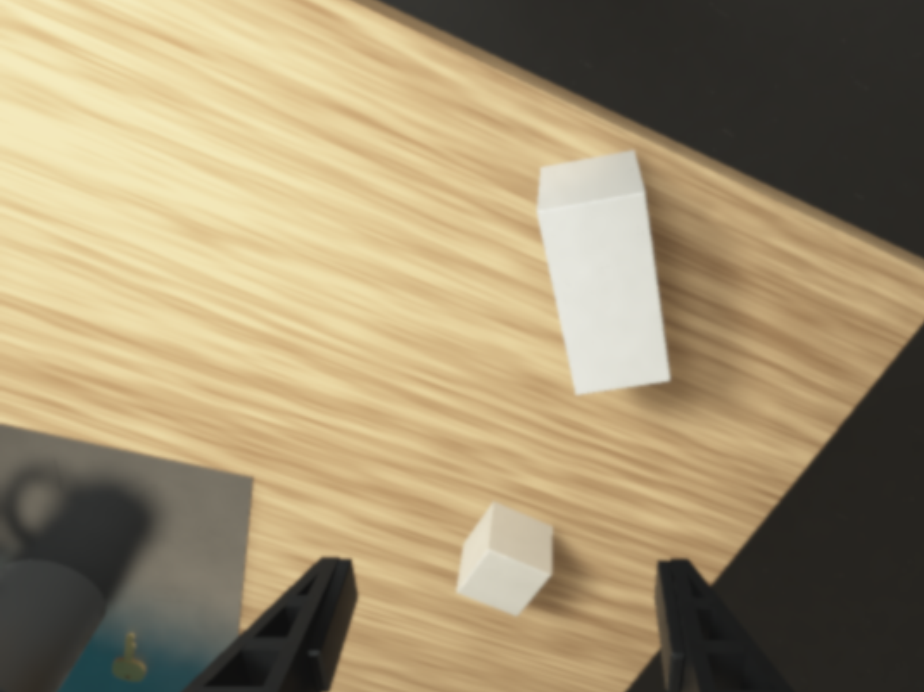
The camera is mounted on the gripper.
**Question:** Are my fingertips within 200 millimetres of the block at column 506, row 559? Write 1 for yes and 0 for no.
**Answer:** 0

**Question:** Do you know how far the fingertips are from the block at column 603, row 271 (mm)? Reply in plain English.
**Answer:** Around 204 millimetres, I'd say.

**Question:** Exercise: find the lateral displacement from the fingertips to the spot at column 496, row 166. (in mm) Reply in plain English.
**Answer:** 21 millimetres left or so.

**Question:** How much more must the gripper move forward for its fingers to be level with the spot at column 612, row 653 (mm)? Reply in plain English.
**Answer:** Roughly 270 millimetres ahead of the tips.

